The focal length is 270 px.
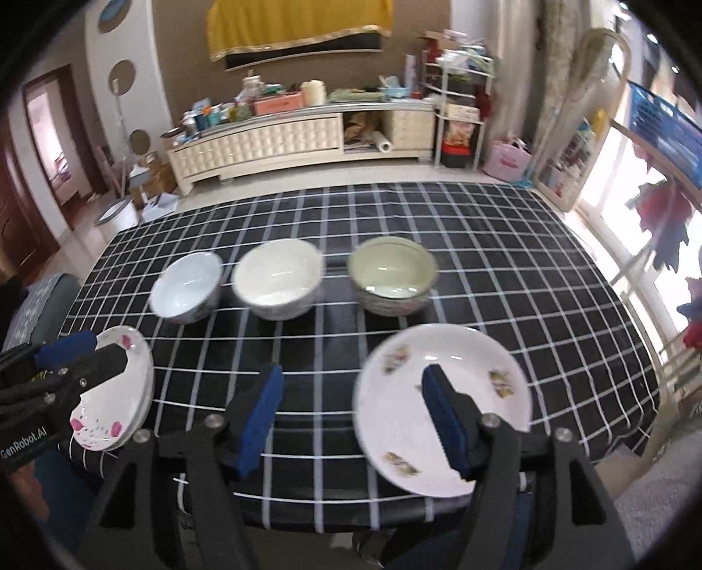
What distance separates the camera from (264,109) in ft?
3.984

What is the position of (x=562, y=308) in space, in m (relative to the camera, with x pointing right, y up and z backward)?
(0.326, -0.017, -0.319)

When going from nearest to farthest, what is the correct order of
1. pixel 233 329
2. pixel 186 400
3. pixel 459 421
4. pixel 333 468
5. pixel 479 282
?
pixel 459 421 < pixel 333 468 < pixel 186 400 < pixel 233 329 < pixel 479 282

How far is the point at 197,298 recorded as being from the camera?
0.343 meters

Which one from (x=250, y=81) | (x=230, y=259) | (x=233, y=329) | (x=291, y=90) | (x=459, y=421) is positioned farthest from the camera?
(x=291, y=90)

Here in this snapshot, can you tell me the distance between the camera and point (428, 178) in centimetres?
147.3

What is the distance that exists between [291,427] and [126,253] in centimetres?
56.9

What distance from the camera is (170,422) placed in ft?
0.787

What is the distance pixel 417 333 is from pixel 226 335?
237 millimetres

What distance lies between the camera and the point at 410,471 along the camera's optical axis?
20.0 centimetres

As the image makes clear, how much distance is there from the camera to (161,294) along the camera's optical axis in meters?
0.311

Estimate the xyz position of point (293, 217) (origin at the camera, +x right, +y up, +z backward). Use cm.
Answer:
(-10.8, 15.0, -47.7)

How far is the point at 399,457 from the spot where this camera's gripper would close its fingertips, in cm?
14.7

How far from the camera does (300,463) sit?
22.2cm

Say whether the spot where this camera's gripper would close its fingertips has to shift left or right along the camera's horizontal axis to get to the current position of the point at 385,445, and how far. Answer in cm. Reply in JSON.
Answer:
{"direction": "right", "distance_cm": 3.1}

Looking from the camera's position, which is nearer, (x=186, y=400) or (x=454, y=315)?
(x=186, y=400)

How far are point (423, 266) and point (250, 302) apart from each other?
21.0cm

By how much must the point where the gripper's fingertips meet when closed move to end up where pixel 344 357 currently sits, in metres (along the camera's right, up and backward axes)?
(-0.009, -0.031, -0.168)

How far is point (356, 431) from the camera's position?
0.243 m

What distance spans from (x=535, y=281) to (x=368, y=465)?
0.361 metres

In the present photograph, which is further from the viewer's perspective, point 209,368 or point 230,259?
point 230,259

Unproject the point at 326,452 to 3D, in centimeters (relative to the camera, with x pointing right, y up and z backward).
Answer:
(-2.5, -15.1, -23.0)

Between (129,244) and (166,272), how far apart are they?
0.332 metres

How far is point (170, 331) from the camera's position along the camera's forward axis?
324mm

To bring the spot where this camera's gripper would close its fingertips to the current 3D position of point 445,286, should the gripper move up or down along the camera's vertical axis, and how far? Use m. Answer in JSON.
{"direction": "up", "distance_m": 0.053}

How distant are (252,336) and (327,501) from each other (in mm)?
213

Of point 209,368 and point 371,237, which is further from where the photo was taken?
point 371,237
